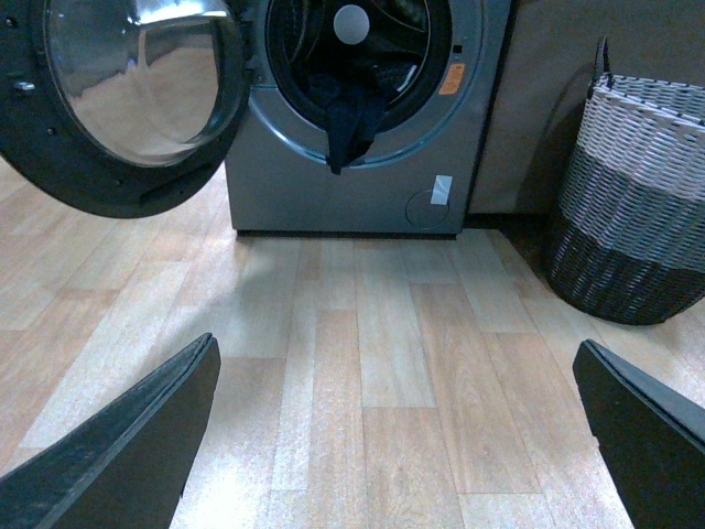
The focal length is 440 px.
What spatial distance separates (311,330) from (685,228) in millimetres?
735

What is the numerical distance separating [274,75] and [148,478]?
98.4 centimetres

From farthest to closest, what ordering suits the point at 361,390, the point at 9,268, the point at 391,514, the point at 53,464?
the point at 9,268 > the point at 361,390 > the point at 391,514 > the point at 53,464

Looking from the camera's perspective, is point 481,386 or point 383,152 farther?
point 383,152

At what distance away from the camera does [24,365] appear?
77.5cm

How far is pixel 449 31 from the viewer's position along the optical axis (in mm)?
907

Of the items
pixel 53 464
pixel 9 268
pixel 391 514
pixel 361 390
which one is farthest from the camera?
pixel 9 268

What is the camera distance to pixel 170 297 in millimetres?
953

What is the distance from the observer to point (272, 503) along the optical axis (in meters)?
0.599

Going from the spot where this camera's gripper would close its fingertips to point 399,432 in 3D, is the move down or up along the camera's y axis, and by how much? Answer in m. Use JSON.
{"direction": "down", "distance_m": 0.242}

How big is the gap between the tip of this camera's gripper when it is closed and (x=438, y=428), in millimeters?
673

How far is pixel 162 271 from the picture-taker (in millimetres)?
1024

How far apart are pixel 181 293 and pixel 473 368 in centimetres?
63.3

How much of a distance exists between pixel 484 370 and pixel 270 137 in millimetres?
686

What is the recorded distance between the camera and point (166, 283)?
987mm

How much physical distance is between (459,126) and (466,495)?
2.520 ft

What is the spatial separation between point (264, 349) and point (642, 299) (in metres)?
0.793

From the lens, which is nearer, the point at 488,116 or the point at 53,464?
the point at 53,464

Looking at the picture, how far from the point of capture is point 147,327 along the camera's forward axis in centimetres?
87.1

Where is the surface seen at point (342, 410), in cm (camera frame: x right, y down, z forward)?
(-1.7, 23.4, 73.8)

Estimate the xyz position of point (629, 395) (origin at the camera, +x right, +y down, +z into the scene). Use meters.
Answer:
(0.053, 0.024, 0.083)

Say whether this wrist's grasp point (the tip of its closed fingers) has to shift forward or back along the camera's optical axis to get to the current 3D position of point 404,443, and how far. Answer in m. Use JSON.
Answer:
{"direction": "forward", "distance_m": 0.587}

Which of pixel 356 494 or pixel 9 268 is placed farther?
pixel 9 268

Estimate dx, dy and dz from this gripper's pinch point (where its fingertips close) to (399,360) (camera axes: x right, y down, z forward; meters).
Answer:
(0.080, 0.154, 0.741)

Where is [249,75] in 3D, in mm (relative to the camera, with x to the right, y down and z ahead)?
(-210, -400, 895)

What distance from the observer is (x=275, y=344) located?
2.814 ft

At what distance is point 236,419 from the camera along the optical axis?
70.7 centimetres
